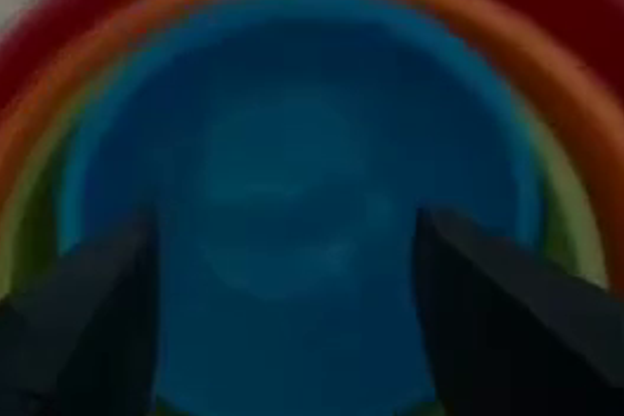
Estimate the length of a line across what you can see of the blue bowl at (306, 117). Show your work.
Real span ~ 14.5 cm
Edge pixels: (162, 397), (421, 14)
Apparent span = sqrt((421 - 162)**2 + (397 - 14)**2) = 462 px
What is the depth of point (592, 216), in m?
0.236
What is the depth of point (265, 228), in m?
0.269
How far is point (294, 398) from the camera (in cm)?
23.8
